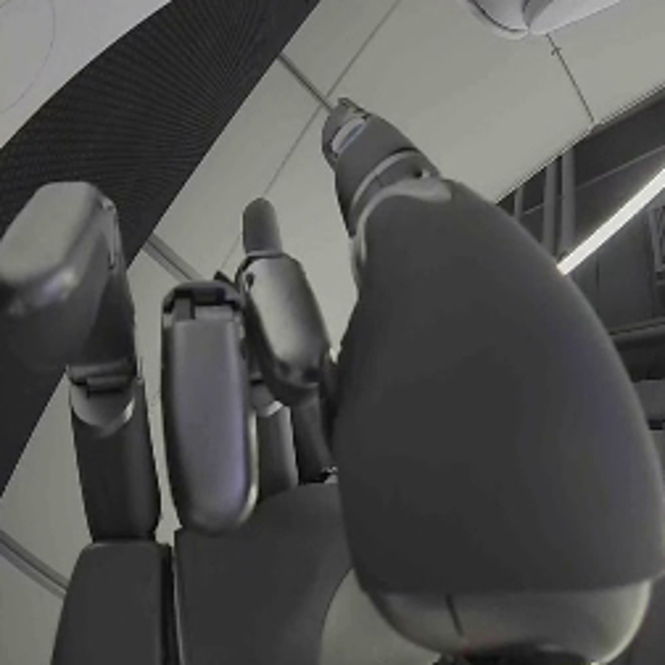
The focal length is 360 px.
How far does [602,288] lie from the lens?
2.417 meters

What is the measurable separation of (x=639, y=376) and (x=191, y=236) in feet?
9.726

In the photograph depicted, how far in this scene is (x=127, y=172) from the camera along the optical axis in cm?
44.5

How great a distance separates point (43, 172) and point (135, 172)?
26.5 centimetres

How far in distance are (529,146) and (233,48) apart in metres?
1.439

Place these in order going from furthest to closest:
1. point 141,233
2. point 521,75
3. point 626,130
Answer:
point 626,130
point 521,75
point 141,233

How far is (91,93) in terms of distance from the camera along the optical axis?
237mm

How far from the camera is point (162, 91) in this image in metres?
0.386

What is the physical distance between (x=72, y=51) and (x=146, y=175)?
1.314 ft

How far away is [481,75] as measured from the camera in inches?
52.11

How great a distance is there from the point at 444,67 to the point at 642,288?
209.7 centimetres

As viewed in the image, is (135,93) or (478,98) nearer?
(135,93)

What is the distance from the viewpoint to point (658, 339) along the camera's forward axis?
1.850m

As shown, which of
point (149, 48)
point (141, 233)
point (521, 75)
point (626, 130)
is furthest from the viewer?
point (626, 130)

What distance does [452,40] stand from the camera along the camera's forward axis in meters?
1.280

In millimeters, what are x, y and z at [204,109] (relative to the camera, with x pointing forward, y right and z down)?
(635, -263, -351)

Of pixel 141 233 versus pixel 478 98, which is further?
pixel 478 98

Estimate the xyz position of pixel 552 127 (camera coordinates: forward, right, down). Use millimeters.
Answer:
(1346, 1023, -739)

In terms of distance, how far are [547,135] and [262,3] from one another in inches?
56.84

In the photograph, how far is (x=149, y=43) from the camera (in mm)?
276

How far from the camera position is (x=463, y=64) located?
132.2 cm

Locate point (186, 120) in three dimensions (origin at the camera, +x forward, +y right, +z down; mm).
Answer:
(566, -268, -297)

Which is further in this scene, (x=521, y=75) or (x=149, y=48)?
(x=521, y=75)
